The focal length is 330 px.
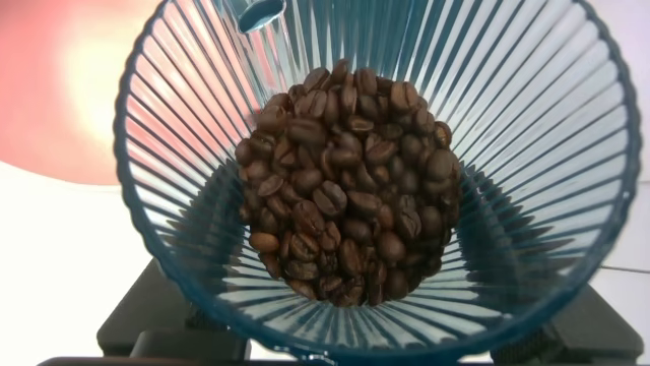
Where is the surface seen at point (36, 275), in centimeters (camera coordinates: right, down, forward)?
(-15.9, 4.9, 18.1)

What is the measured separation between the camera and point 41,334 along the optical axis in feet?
0.596

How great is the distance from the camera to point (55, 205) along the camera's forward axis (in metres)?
0.187

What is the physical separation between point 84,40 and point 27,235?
0.111 meters

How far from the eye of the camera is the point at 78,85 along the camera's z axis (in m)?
0.171

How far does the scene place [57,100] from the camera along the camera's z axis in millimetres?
165

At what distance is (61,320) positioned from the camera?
0.187 metres

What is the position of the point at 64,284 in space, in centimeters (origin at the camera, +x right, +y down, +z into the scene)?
(-14.9, 5.6, 18.9)

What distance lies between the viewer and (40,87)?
0.531ft

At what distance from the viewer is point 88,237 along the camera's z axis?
19.6 cm

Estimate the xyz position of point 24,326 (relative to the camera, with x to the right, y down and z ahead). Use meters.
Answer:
(-0.162, 0.076, 0.178)

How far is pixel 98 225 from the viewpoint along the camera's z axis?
0.199 meters

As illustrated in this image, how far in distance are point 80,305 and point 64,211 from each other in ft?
0.184

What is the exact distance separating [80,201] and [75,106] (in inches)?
2.32

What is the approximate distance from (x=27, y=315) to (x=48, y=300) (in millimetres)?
11

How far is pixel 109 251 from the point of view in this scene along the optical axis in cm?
20.2

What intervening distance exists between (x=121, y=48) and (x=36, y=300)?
148mm
